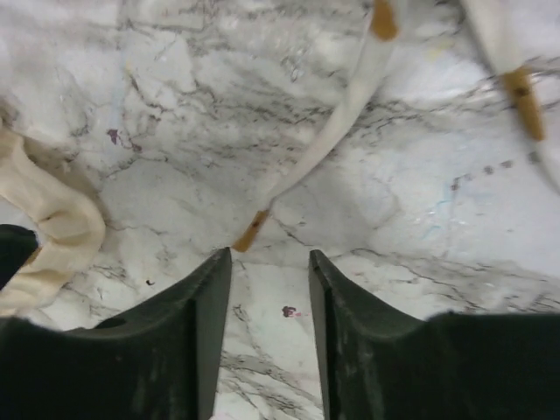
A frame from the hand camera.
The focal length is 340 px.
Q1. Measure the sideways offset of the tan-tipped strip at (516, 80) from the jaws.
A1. That's 10.4 cm right.

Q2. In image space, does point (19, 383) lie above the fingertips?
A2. No.

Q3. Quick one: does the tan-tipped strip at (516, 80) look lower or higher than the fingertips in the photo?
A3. In the photo, the tan-tipped strip at (516, 80) appears higher than the fingertips.

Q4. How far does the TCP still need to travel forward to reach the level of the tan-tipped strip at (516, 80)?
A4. The tan-tipped strip at (516, 80) is 5.1 cm ahead.

